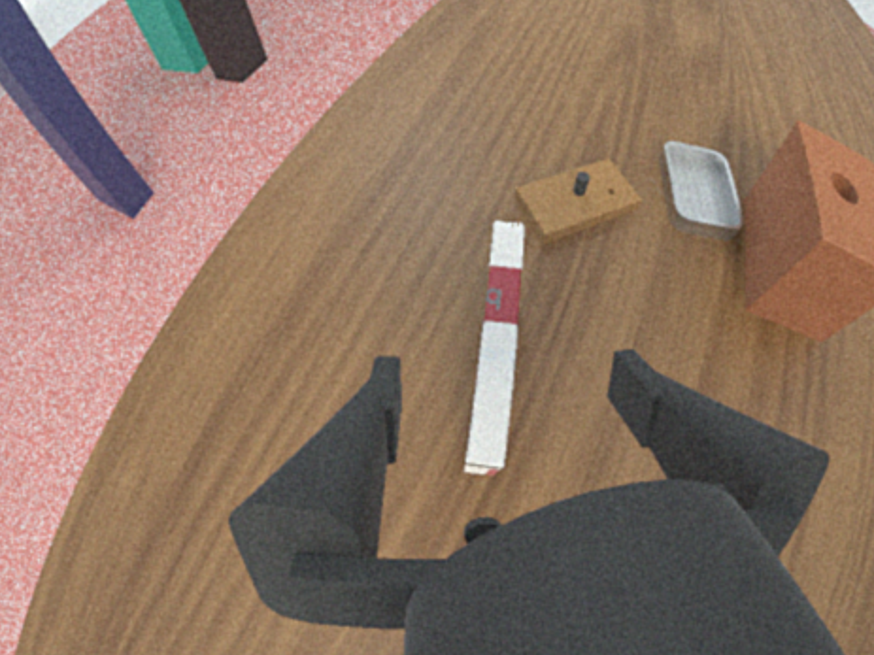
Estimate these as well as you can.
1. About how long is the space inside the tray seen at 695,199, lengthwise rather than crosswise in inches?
2.4 inches.
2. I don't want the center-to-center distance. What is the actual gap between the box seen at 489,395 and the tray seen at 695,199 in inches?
4.2 inches.
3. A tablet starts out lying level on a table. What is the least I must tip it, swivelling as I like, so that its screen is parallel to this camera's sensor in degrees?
23°.
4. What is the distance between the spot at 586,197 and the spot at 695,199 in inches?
3.1 inches.
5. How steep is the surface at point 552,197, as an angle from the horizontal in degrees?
0°.
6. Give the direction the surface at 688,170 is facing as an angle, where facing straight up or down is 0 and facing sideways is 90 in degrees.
0°.
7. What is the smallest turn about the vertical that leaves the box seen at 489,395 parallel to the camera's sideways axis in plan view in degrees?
82°.
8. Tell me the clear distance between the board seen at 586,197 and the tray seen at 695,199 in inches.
0.8 inches.
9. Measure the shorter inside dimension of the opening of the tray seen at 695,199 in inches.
1.7 inches.
